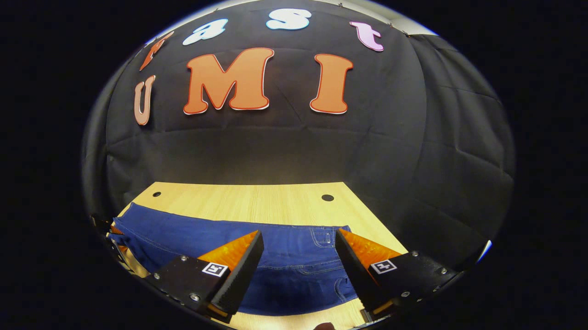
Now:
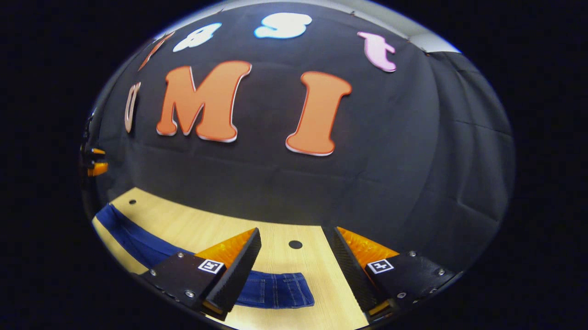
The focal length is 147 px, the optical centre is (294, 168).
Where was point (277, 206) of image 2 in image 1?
[306, 165]
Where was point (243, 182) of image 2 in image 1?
[274, 144]
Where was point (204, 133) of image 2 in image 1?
[237, 105]
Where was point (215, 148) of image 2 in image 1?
[247, 118]
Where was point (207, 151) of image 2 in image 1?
[240, 122]
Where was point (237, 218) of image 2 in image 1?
[269, 185]
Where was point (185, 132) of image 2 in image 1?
[218, 107]
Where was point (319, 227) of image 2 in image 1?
[342, 183]
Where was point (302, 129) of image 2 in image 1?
[321, 95]
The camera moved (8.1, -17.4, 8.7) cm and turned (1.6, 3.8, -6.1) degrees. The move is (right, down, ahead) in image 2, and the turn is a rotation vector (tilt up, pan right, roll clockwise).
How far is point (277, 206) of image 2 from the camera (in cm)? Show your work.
Same point in image 1: (306, 165)
Lens distortion: too large to triangulate
Depth by eye ≈ 60.0 cm
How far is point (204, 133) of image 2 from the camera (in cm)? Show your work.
Same point in image 1: (237, 105)
Lens distortion: too large to triangulate
Depth by eye ≈ 43.6 cm
